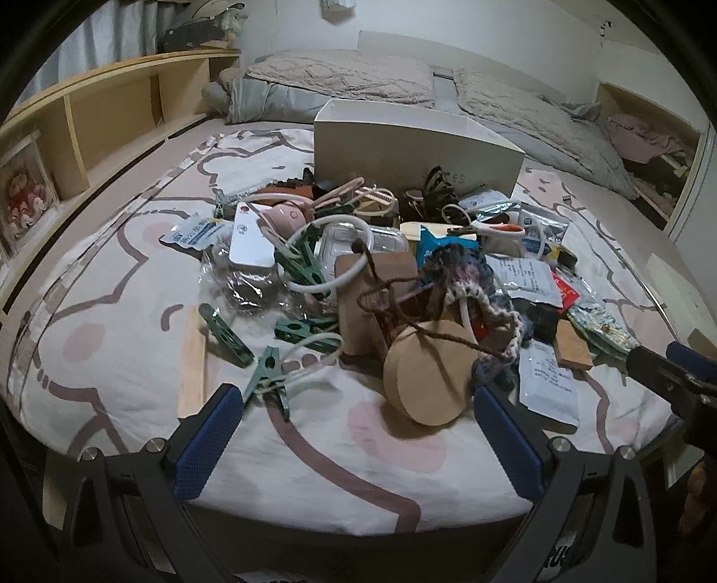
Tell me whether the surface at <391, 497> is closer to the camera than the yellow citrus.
No yellow citrus visible
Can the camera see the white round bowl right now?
Nope
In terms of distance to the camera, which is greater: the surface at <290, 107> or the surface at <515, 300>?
surface at <290, 107>
